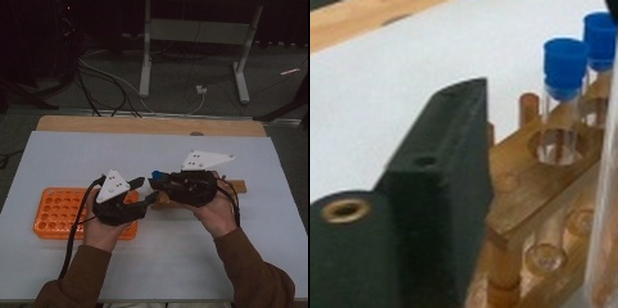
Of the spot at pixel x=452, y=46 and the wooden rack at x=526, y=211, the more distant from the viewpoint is the spot at pixel x=452, y=46.
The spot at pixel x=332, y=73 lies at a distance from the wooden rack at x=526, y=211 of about two hundred fifty-nine millimetres.
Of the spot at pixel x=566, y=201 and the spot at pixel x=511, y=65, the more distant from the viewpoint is the spot at pixel x=511, y=65.
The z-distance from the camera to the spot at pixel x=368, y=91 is three hundred seventy-six millimetres.
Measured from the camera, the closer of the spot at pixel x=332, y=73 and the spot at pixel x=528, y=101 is the spot at pixel x=528, y=101.
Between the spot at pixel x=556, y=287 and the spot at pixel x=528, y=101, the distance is eighty-six millimetres.
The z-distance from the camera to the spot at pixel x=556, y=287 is two hundred thirty-seven millimetres.
